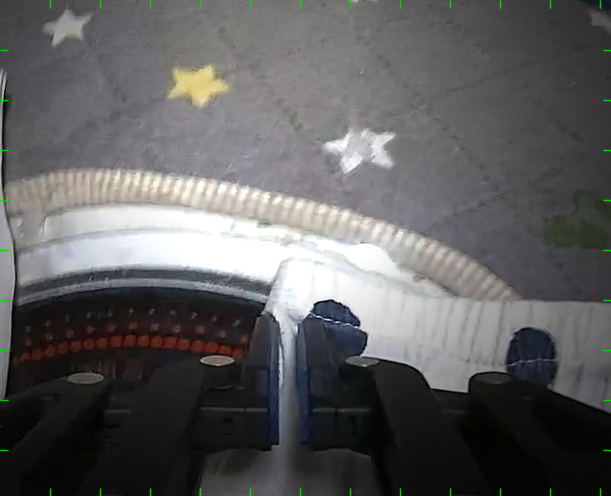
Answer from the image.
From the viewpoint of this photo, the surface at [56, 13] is 27 centimetres away.
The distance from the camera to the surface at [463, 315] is 17 centimetres.
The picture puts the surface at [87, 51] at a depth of 25 centimetres.
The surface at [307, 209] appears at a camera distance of 21 centimetres.
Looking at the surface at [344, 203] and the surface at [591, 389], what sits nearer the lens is the surface at [591, 389].
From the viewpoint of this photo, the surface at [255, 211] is 20 centimetres away.
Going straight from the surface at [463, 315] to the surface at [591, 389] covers 5 centimetres.
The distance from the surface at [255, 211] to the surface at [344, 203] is 3 centimetres.
